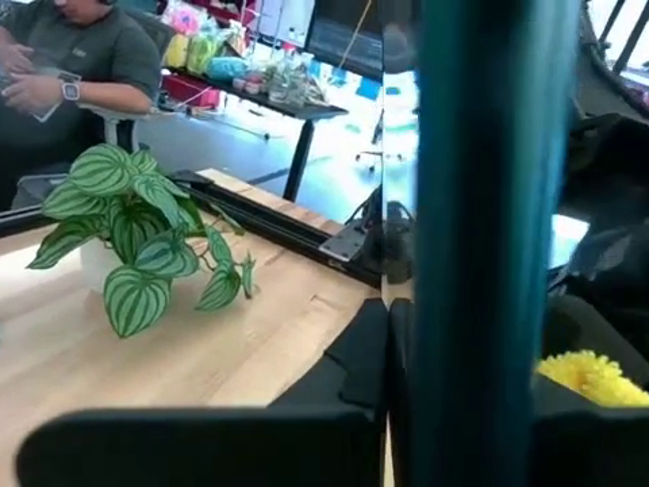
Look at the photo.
<question>How far away does the point at (456,26) sit from the point where this was shot?</question>
<answer>About 0.043 meters.</answer>
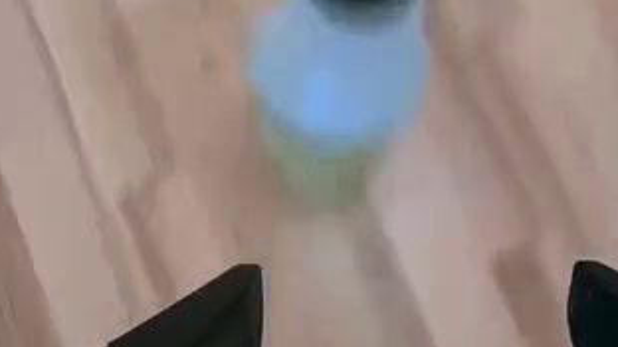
<question>How far away does the bottle @ (335,62) sit from the point where this was shot?</question>
<answer>About 0.230 meters.</answer>
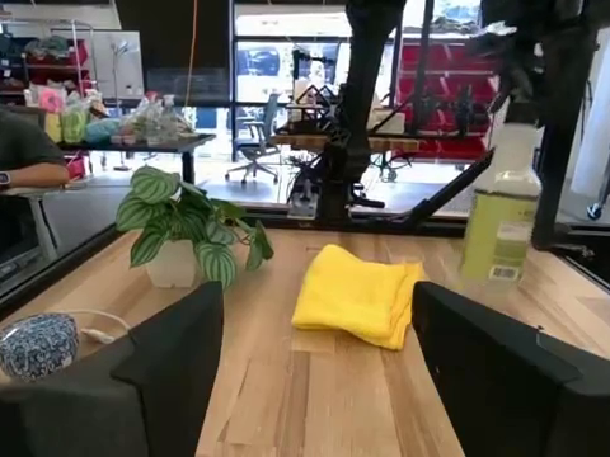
<question>How far away does the point at (308,220) sit from the point where this was shot?</question>
<answer>About 0.703 meters.</answer>
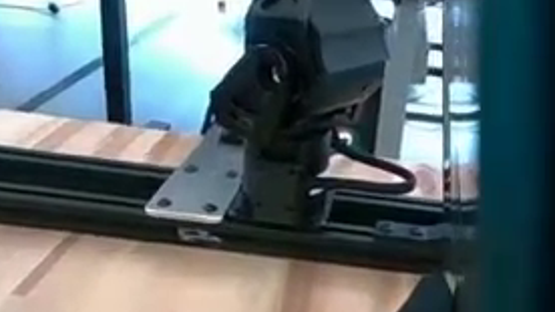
<question>How far away does the point at (93,87) sit from the point where this was shot?</question>
<answer>About 2.800 meters.</answer>
